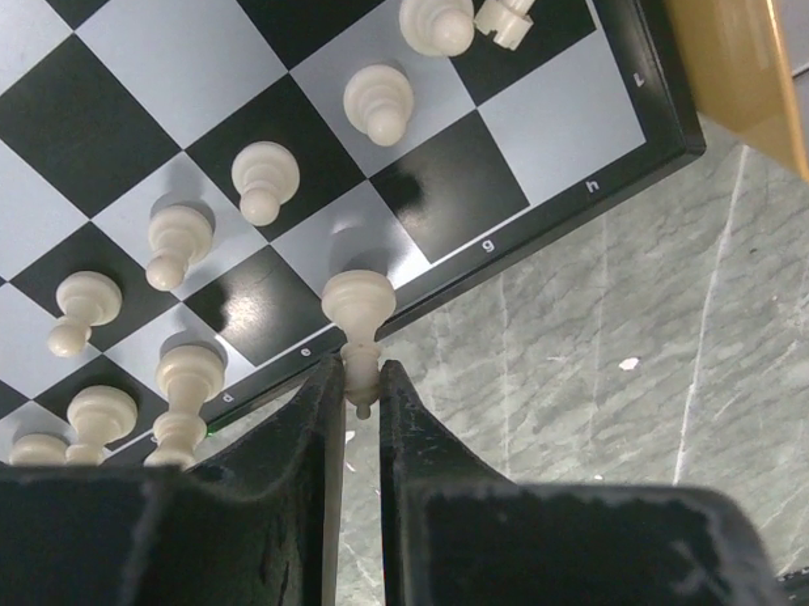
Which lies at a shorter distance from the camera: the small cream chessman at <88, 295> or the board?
the board
